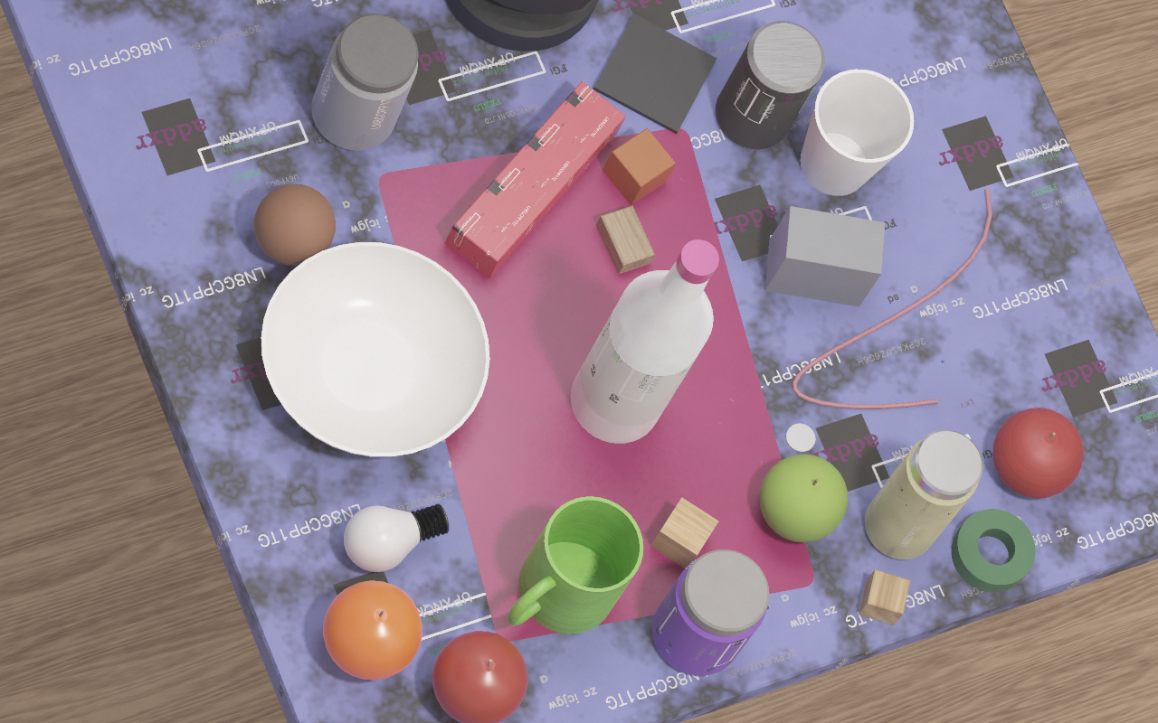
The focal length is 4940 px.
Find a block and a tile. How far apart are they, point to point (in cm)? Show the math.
Block: at (684, 533), depth ≈ 399.1 cm
Tile: at (654, 73), depth ≈ 417.7 cm
Offset in the image plane ≈ 38.3 cm
Depth offset = 417.7 − 399.1 = 18.6 cm
Distance = √(offset in the image plane² + depth offset²) = √(38.3² + 18.6²) = 42.6 cm
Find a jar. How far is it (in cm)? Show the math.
Pixel: (924, 494)
Opposite edges: (895, 470), (953, 518)
Size in pixels = √((953 − 895)² + (518 − 470)²) = 75 px
Real size ≈ 6.0 cm
Depth = focal length × real size ÷ size in pixels = 4940 × 6.0 ÷ 75 = 395.2 cm
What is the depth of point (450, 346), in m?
4.031
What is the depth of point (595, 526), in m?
3.961
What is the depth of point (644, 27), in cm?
419.2
